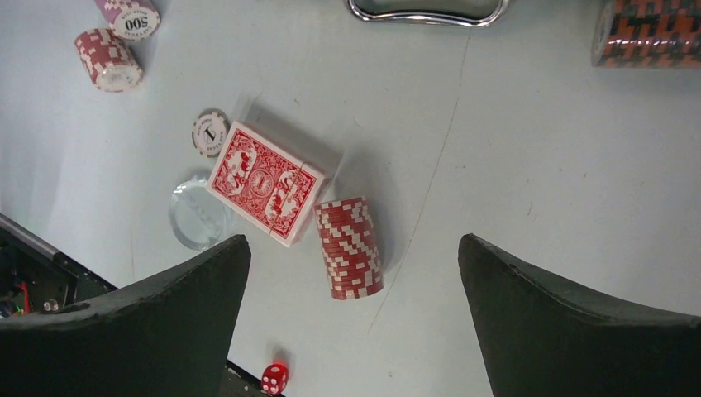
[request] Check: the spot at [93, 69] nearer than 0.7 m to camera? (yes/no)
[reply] yes
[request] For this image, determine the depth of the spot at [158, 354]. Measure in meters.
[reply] 0.082 m
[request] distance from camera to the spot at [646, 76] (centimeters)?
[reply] 20.9 cm
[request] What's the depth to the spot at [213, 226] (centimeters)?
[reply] 31.5 cm
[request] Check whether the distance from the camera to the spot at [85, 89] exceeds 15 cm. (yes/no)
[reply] yes
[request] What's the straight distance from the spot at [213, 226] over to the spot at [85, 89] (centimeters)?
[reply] 20.4 cm
